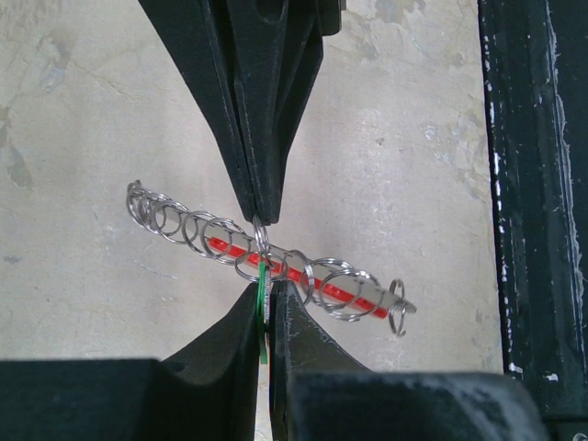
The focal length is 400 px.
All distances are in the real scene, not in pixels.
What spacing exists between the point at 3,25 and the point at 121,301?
23.4 cm

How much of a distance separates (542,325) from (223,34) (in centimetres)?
33.3

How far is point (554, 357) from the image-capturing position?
1.040 feet

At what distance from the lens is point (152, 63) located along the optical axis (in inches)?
12.40

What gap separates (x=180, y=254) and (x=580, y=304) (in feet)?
1.06

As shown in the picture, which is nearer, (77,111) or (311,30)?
(311,30)

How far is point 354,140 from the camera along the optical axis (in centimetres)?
32.7

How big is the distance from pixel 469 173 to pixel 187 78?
28.1cm

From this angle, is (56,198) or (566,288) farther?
(566,288)

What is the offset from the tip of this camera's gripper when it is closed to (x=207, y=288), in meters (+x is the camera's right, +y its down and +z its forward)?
(-0.057, 0.025, 0.145)

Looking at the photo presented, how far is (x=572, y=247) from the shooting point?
12.99 inches

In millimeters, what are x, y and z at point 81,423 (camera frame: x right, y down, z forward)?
(-16, 15, 30)

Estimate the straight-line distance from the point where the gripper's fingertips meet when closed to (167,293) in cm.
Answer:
16.7

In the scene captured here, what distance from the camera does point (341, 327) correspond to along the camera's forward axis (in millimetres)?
302

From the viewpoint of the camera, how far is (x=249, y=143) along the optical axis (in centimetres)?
13.4

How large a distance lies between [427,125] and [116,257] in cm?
27.2

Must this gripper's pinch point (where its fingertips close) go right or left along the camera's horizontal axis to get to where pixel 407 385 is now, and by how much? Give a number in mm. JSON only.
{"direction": "right", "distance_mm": 17}

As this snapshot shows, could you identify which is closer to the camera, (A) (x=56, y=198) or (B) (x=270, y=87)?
(B) (x=270, y=87)

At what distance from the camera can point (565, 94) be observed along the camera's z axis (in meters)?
0.35

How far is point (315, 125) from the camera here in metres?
0.33

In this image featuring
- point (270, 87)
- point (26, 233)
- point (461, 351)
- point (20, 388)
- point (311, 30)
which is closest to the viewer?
point (20, 388)

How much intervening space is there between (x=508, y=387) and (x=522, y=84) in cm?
39.6

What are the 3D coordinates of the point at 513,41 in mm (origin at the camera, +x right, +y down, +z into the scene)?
(200, -163, 360)

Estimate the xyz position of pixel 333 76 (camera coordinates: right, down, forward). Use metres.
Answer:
(0.033, -0.121, 0.334)

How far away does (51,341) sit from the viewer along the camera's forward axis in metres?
0.27

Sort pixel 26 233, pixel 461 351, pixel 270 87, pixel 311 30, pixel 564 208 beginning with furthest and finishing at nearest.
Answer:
pixel 564 208, pixel 461 351, pixel 26 233, pixel 311 30, pixel 270 87

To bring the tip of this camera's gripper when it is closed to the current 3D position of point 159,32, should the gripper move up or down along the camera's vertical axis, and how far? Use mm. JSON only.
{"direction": "up", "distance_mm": 80}
